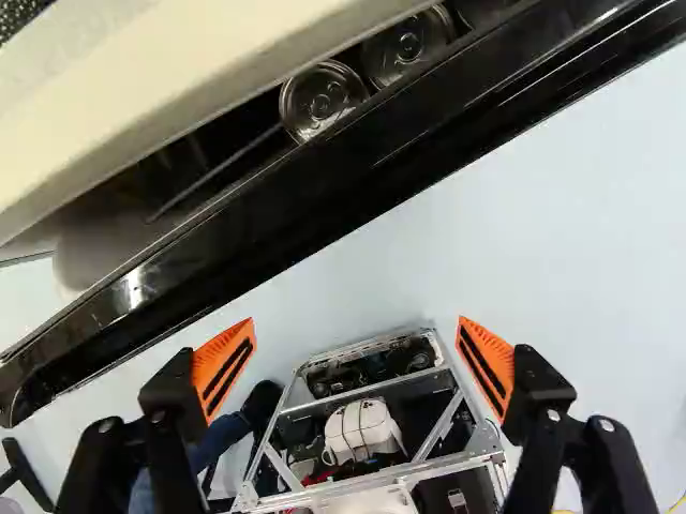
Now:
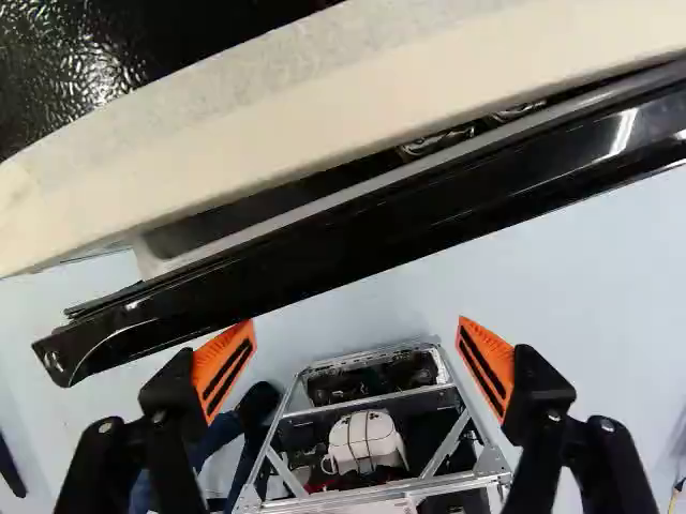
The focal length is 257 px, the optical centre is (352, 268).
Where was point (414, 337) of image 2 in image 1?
[410, 323]
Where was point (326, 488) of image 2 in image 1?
[325, 480]
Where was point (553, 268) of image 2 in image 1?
[545, 239]
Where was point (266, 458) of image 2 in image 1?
[264, 455]
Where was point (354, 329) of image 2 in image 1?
[348, 320]
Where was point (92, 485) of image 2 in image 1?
on the gripper
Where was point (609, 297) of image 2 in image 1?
[607, 263]
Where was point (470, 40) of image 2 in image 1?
out of view
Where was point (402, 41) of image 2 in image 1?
out of view
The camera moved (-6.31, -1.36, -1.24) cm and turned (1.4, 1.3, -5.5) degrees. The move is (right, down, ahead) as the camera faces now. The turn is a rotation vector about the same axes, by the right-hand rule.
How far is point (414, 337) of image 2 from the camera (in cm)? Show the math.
In image 1: (410, 323)
Lens distortion: small
Without the rotation = (410, 323) rotated by (-1.4, -1.3, 5.5) degrees = (398, 334)
Disparity in x = 398 - 414 = -16 px
Pixels from centre = 398 - 352 = 46 px
Depth = (focal length * move right - pixels from centre * move ahead) / disparity = (257 * (-6.31) - 46 * (-1.24)) / (-16) = (-1621.67 - (-57.04)) / (-16) = -1564.63 / (-16) = 97.8 cm
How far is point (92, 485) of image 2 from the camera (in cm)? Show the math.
In image 1: it moves with the camera, so can't triangulate
Estimated depth: about 8.0 cm
